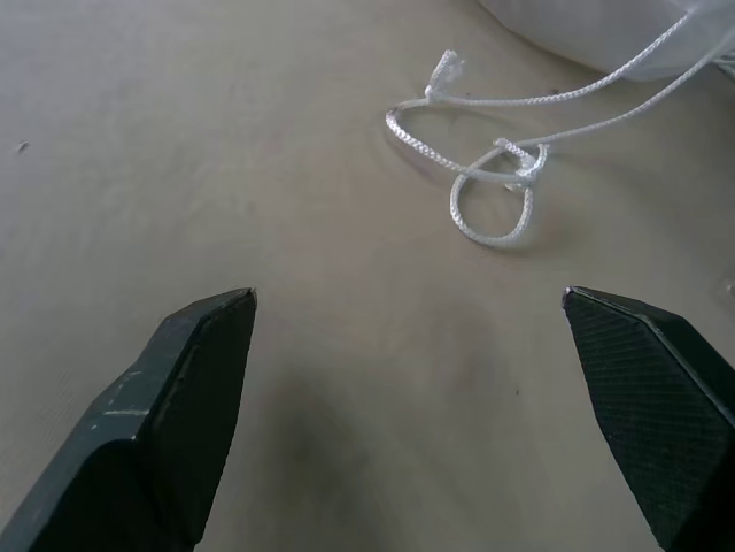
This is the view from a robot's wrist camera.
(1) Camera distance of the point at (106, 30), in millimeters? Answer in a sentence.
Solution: Relative to the camera, the point at (106, 30) sits at a depth of 156 millimeters.
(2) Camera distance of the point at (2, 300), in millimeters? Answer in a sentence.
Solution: Relative to the camera, the point at (2, 300) sits at a depth of 102 millimeters.
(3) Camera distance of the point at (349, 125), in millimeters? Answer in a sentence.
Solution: Relative to the camera, the point at (349, 125) sits at a depth of 171 millimeters.
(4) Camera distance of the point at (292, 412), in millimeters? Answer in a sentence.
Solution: Relative to the camera, the point at (292, 412) sits at a depth of 106 millimeters.
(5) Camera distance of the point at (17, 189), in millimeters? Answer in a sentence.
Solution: Relative to the camera, the point at (17, 189) sits at a depth of 118 millimeters.
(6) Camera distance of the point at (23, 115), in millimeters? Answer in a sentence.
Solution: Relative to the camera, the point at (23, 115) sits at a depth of 130 millimeters.
